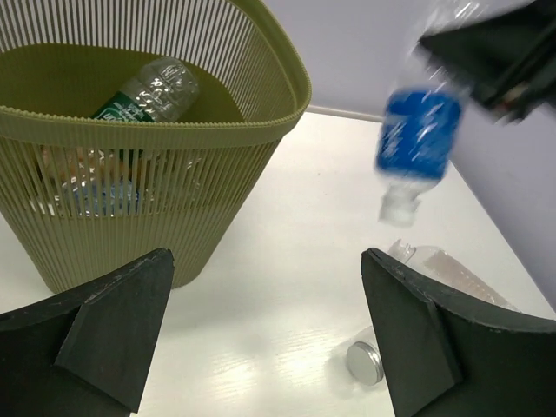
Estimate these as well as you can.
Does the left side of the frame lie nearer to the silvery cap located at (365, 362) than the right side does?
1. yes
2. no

2.

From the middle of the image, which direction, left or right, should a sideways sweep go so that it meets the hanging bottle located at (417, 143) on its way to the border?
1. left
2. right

2.

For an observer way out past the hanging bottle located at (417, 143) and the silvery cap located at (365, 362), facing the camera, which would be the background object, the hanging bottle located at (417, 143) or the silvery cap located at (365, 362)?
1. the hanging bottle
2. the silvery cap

1.

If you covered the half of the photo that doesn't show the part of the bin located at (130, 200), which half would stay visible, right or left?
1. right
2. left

2.

